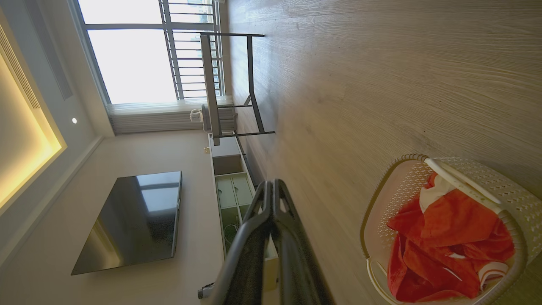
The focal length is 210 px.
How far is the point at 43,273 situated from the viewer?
4.837 ft

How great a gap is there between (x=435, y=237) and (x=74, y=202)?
2.926 metres

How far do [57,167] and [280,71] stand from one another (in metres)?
2.814

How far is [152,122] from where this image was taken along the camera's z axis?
331.5cm

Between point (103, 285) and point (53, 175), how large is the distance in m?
1.629

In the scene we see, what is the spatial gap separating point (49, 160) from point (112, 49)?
5.564 ft

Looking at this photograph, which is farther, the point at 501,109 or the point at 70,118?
the point at 70,118

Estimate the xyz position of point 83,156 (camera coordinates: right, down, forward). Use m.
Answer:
(-2.491, 0.065, 2.703)

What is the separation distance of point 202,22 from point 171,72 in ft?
2.886

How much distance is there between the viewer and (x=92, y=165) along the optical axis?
8.586 ft

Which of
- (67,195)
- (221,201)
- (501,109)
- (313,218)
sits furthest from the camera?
(67,195)

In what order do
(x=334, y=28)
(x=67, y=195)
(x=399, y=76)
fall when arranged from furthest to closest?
(x=67, y=195) > (x=334, y=28) > (x=399, y=76)

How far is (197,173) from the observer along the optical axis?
2588mm

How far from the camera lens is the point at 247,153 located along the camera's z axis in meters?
2.805

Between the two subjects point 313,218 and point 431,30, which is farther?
point 313,218

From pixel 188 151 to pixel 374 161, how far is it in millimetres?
2772

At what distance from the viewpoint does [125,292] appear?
1.430 m

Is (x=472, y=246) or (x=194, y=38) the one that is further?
(x=194, y=38)

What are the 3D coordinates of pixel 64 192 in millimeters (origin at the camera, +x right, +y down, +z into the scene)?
(-2241, 456, 2191)

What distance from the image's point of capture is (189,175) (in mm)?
2543

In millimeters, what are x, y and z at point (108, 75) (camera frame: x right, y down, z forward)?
(-2386, -1117, 3006)

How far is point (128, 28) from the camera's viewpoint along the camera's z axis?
9.178ft

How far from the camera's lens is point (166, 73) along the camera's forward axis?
3214 millimetres
